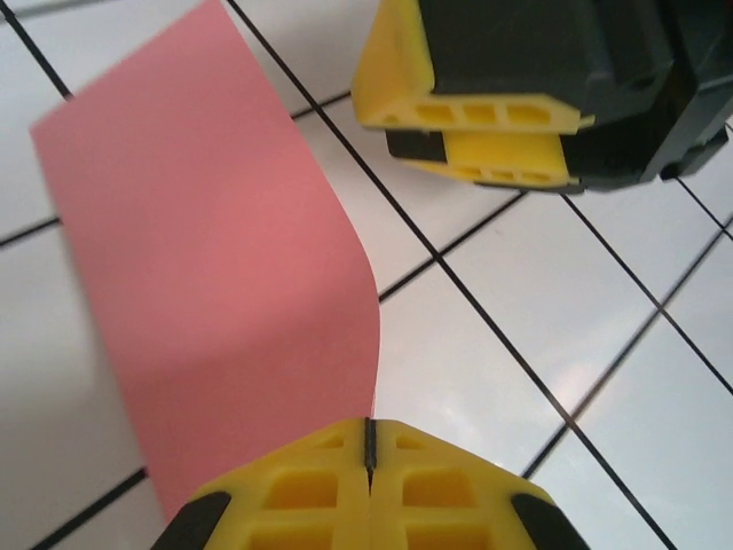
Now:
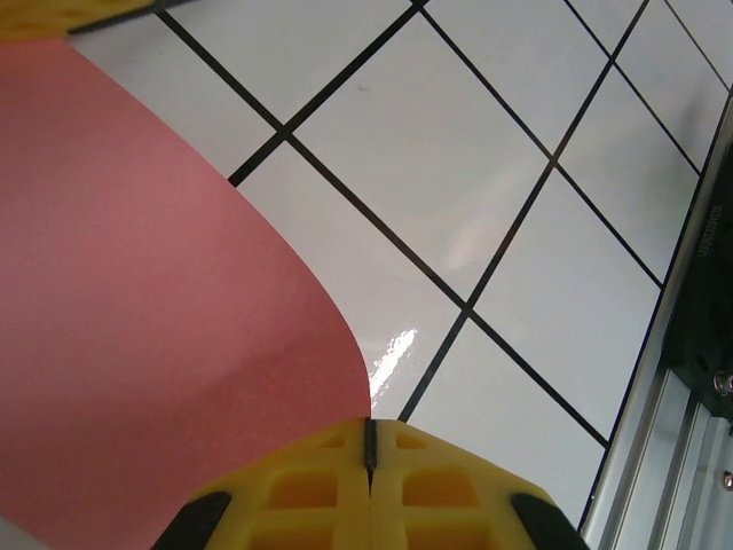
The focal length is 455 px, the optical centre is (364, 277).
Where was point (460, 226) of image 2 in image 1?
[570, 350]
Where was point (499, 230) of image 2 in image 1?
[605, 360]
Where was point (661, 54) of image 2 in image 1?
out of view
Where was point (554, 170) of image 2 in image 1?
[661, 316]
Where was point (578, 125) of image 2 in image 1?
[688, 281]
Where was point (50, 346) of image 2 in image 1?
[266, 377]
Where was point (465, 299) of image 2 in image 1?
[569, 413]
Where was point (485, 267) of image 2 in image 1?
[589, 389]
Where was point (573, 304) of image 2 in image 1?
[677, 442]
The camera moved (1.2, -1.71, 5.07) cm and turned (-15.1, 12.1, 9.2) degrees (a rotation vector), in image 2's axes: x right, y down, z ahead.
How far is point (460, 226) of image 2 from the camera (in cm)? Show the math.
In image 1: (570, 350)
Lens distortion: small
With the camera's turn undone = (570, 350) rotated by (15.1, -12.1, -9.2) degrees = (462, 204)
Disparity in y = 204 - 226 = -22 px
Pixels from centre = 204 - 277 = -73 px
Depth = (focal length × move down - pixels from centre × move ahead) / disparity = (455 × (-1.71) - (-73) × 5.07) / (-22) = (-778.05 - (-370.11)) / (-22) = -407.94 / (-22) = 18.5 cm
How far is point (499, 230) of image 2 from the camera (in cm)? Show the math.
In image 1: (605, 360)
Lens distortion: small
With the camera's turn undone = (605, 360) rotated by (15.1, -12.1, -9.2) degrees = (492, 208)
Disparity in y = 208 - 230 = -22 px
Pixels from centre = 208 - 277 = -69 px
Depth = (focal length × move down - pixels from centre × move ahead) / disparity = (455 × (-1.71) - (-69) × 5.07) / (-22) = (-778.05 - (-349.83)) / (-22) = -428.22 / (-22) = 19.5 cm
